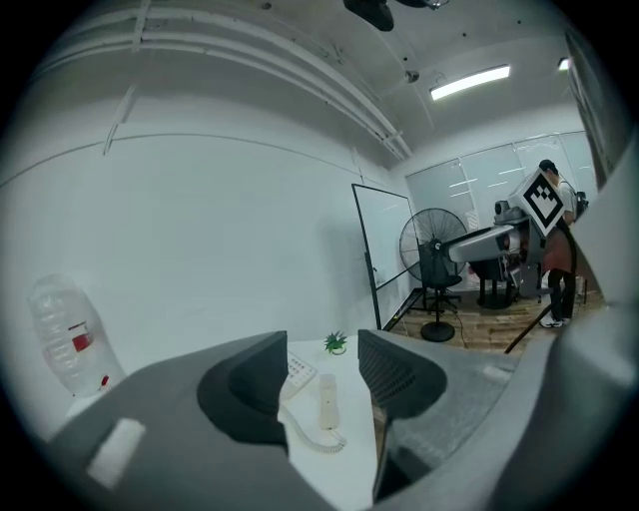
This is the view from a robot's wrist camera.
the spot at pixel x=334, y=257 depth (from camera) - 128.6 cm
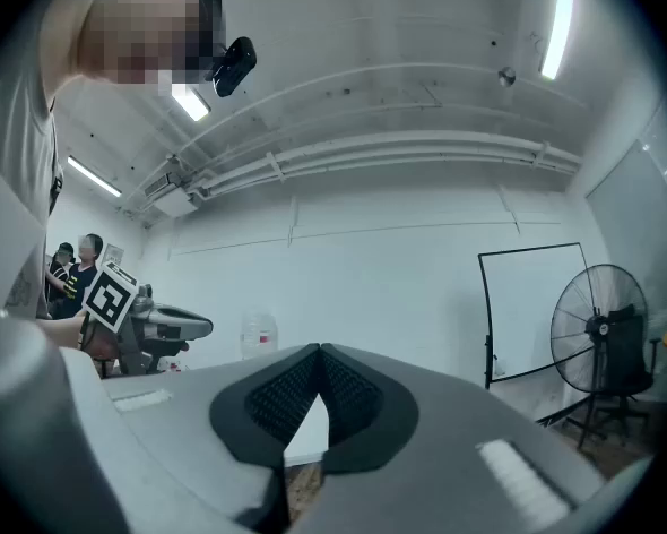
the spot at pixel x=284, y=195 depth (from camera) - 202.7 cm
